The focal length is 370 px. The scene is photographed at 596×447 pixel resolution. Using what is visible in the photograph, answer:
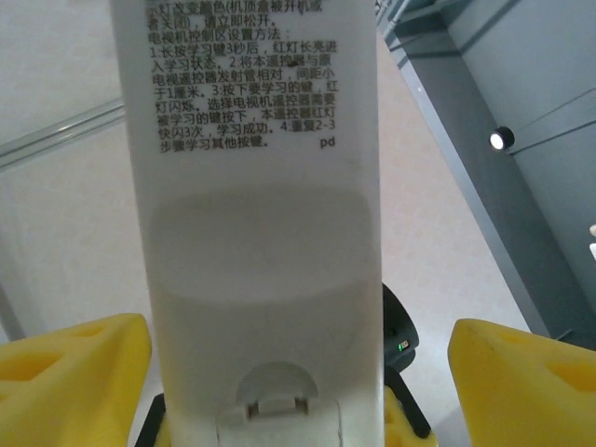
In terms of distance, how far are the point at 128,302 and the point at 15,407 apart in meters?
0.731

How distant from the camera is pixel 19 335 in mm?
643

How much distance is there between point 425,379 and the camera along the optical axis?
2.452 feet

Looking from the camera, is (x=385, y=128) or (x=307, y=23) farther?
(x=385, y=128)

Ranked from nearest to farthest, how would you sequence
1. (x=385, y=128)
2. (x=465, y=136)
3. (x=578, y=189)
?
(x=385, y=128) → (x=578, y=189) → (x=465, y=136)

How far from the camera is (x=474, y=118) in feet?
9.105

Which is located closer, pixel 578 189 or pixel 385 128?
pixel 385 128

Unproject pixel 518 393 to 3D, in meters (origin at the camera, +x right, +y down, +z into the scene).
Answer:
(0.041, 0.032, 0.067)

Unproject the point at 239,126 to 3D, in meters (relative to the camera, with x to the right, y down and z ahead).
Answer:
(-0.010, -0.016, 0.061)

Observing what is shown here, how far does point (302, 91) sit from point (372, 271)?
0.117ft

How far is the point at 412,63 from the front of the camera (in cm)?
275.9

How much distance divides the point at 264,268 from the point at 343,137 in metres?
0.027

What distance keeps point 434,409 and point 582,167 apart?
7.721 feet

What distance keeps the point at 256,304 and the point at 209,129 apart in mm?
31

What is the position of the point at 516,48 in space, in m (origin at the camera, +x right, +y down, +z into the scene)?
(1.474, -1.161, 2.421)

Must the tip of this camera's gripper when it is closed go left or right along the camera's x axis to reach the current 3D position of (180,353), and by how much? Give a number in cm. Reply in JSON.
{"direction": "left", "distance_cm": 2.3}

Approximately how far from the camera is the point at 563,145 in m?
2.391

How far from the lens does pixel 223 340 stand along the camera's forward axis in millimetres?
66

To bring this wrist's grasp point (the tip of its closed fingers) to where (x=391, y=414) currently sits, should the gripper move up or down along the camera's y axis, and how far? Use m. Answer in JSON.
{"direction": "down", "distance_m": 0.037}

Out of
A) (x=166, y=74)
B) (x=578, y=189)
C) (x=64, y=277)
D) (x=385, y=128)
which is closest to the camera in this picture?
(x=166, y=74)

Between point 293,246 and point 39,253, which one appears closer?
point 293,246

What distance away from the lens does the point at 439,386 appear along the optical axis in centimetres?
74.9

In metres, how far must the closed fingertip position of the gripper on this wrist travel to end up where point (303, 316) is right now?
0.031

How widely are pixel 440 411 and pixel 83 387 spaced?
83.8 cm

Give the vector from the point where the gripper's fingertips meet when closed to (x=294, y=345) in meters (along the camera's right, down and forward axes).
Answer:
(-0.001, -0.007, -0.027)

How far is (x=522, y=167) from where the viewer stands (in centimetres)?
274.3

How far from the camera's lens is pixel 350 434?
0.074 meters
